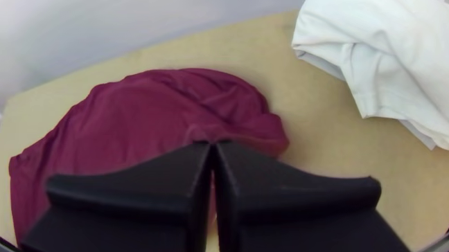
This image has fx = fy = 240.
Input: Find the distance between the maroon cloth seen at <160, 113> and the camera.
A) 1039 millimetres B) 604 millimetres C) 351 millimetres D) 1787 millimetres
Output: C)
Input: Is the surface at <396, 133> set back farther from the camera than the surface at <277, 6>?
A) No B) Yes
Output: A)
Input: Is the surface at <201, 153> in excess of 200 millimetres from the lens?
A) No B) Yes
Output: A)
Input: Kindly provide the distance between the surface at <79, 11> and the maroon cloth seen at <160, 113>.
A) 331 millimetres B) 159 millimetres C) 110 millimetres D) 229 millimetres
Output: A)
Input: Does the camera see the surface at <79, 11> at a greater distance than the surface at <184, 88>?
A) Yes B) No
Output: A)
Input: What's the camera's distance to the surface at <182, 113>?
A) 340 millimetres B) 164 millimetres
Output: A)
Input: How far is the surface at <30, 62> from where the picture was taken?
A) 532 millimetres B) 338 millimetres
Output: A)
